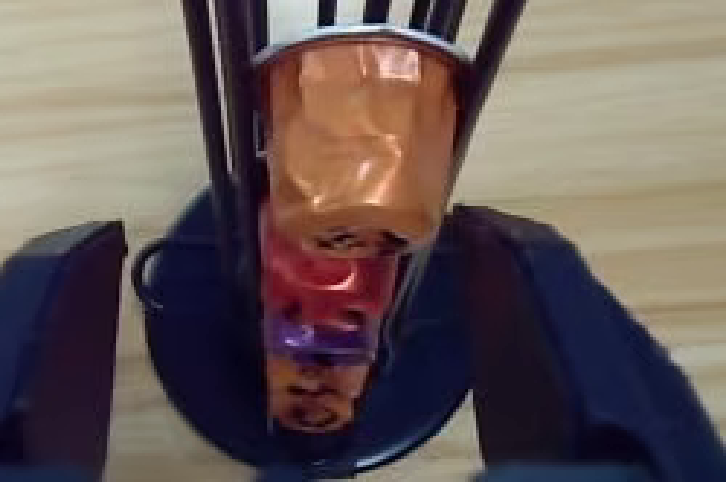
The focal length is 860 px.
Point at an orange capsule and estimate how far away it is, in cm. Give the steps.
Position in the image: (361, 103)
Edge pixels: (271, 143), (454, 143)
Size in the image = 454 − 271 = 183 px
Real size ≈ 2.3 cm
Distance = focal length × real size ÷ size in the image = 860 × 2.3 ÷ 183 = 10.8 cm
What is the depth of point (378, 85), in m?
0.106
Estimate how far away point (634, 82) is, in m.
0.318
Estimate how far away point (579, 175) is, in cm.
30.4
